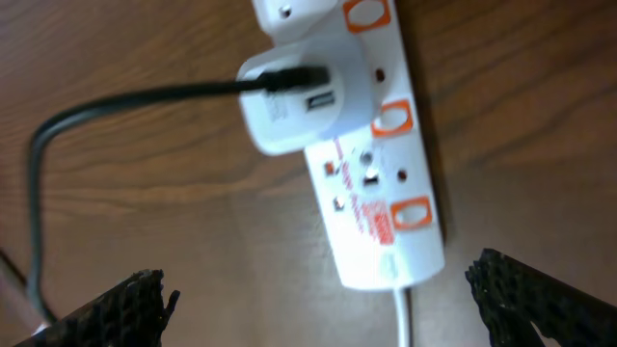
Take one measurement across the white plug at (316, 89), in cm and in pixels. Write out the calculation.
Physical size ≈ 6.5 cm
Edge pixels: (243, 112), (370, 73)
Size in pixels = √((370 - 243)² + (112 - 73)²) = 133 px
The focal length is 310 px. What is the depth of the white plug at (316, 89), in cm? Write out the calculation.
Distance from the camera = focal length × physical size / size in pixels = 310 × 6.5 / 133 = 15.2 cm
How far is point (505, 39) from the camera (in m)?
0.16
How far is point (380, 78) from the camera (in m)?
0.16
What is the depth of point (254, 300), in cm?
27.4
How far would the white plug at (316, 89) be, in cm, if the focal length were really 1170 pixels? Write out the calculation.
Distance from the camera = focal length × physical size / size in pixels = 1170 × 6.5 / 133 = 57.2 cm
